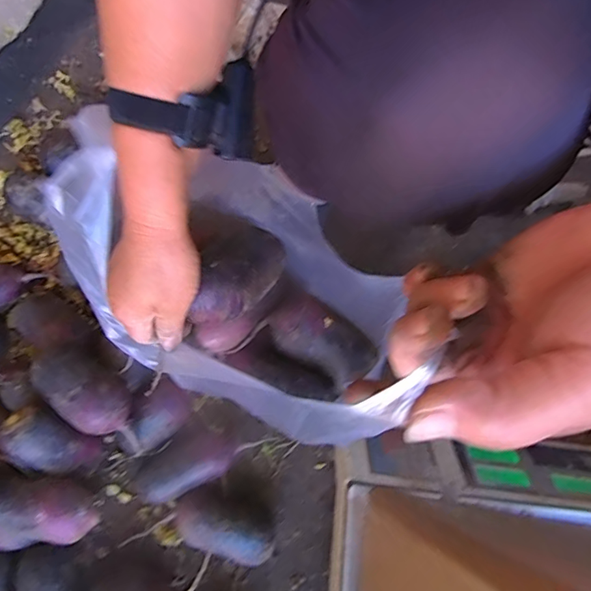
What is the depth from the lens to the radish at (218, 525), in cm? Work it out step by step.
Edge pixels: (175, 505), (274, 541)
Physical size parallel to the image plane ≈ 12.3 cm
Apparent size = √((274 - 175)² + (541 - 505)²) = 105 px
Focal length ≈ 470 px
Depth = focal length × physical size / apparent size = 470 × 12.3 / 105 = 55.1 cm
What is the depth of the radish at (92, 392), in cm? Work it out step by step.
Edge pixels: (31, 363), (140, 449)
Physical size parallel to the image plane ≈ 15.6 cm
Apparent size = √((140 - 31)² + (449 - 363)²) = 139 px
Depth = focal length × physical size / apparent size = 470 × 15.6 / 139 = 52.7 cm
